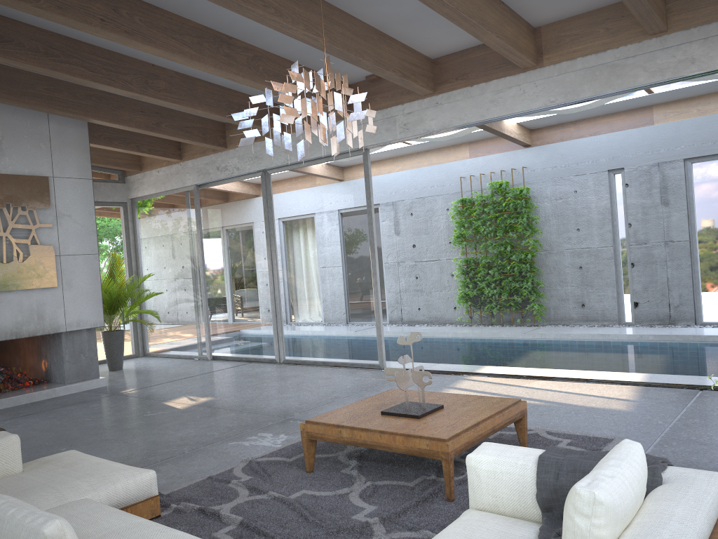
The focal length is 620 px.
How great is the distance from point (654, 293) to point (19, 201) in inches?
351

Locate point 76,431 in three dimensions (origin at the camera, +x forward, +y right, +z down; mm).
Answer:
(5719, -2602, 1487)

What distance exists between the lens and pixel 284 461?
170 inches

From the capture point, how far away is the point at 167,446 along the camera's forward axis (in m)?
4.96

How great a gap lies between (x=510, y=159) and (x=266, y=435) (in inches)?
296

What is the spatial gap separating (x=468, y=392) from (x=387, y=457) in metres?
2.01

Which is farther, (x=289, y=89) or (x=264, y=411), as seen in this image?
(x=264, y=411)

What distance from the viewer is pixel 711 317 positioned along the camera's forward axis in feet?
30.1

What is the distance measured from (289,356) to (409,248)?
14.5 ft

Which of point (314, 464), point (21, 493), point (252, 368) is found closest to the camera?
point (21, 493)

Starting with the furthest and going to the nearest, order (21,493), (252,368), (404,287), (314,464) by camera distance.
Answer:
(404,287) > (252,368) > (314,464) > (21,493)

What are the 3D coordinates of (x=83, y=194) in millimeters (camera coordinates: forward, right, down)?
(7936, -3521, -953)

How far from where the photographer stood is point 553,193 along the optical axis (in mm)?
10464

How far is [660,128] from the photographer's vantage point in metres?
9.40

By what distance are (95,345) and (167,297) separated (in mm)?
2279

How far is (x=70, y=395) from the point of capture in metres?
7.57

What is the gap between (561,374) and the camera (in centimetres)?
658

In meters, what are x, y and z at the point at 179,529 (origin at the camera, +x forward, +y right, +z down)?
(3.30, -0.95, 1.38)

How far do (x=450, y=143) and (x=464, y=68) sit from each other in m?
4.96

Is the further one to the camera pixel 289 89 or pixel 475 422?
pixel 475 422

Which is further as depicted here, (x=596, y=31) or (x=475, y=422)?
(x=596, y=31)

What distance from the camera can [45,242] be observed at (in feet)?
24.7

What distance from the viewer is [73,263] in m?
7.79
